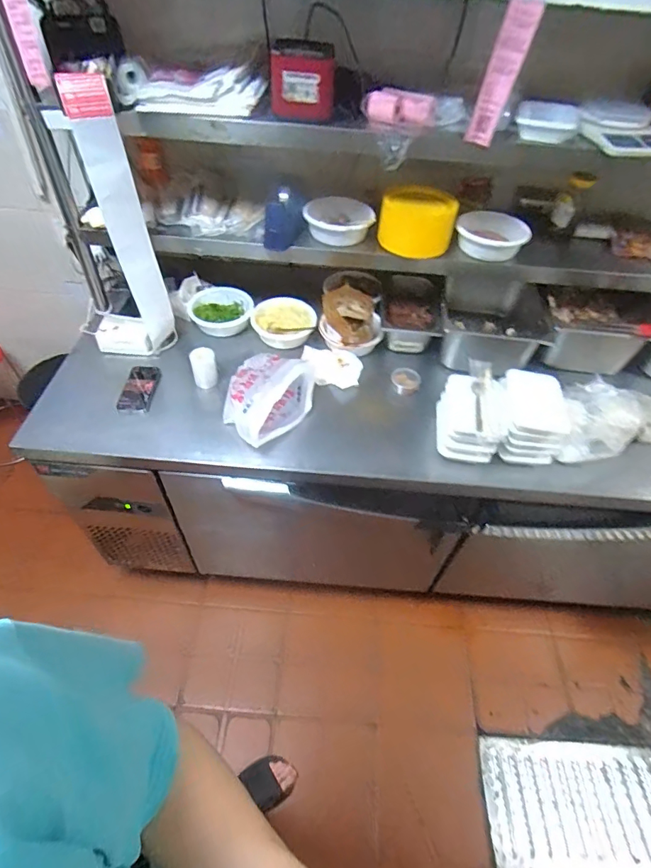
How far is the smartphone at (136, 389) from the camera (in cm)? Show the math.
Opposite edges: (147, 366), (130, 412)
Actual span across the view ≈ 11.7 cm
Apparent span = √((147 − 130)² + (412 − 366)²) = 49 px
Focal length ≈ 450 px
Distance = focal length × actual span / apparent span = 450 × 11.7 / 49 = 107.4 cm
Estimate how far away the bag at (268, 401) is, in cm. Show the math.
Opposite edges: (260, 353), (260, 447)
Actual span across the view ≈ 20.6 cm
Apparent span = 447 − 353 = 94 px
Distance = focal length × actual span / apparent span = 450 × 20.6 / 94 = 98.6 cm
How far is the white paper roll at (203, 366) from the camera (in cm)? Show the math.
Opposite edges: (199, 347), (207, 390)
Actual span across the view ≈ 10.4 cm
Apparent span = √((207 − 199)² + (390 − 347)²) = 44 px
Distance = focal length × actual span / apparent span = 450 × 10.4 / 44 = 106.4 cm
